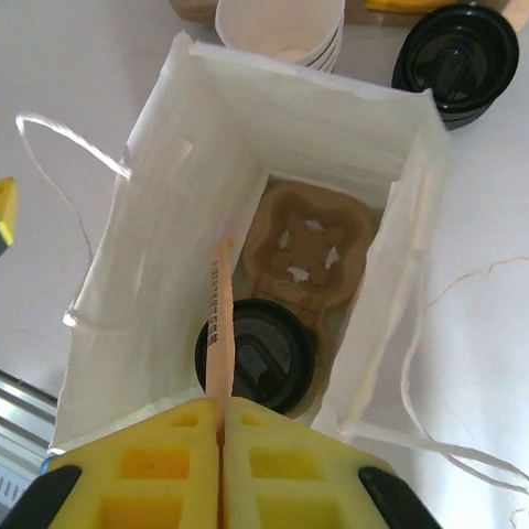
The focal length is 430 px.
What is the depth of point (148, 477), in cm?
7.3
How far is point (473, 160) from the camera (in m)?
0.400
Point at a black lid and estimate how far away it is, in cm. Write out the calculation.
Position in the image: (460, 52)
Edges: (414, 25), (502, 92)
Size in pixels = √((502 - 414)² + (92 - 25)²) = 111 px
True size ≈ 9.0 cm
Distance = focal length × true size / size in pixels = 430 × 9.0 / 111 = 34.9 cm
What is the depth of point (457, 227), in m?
0.398
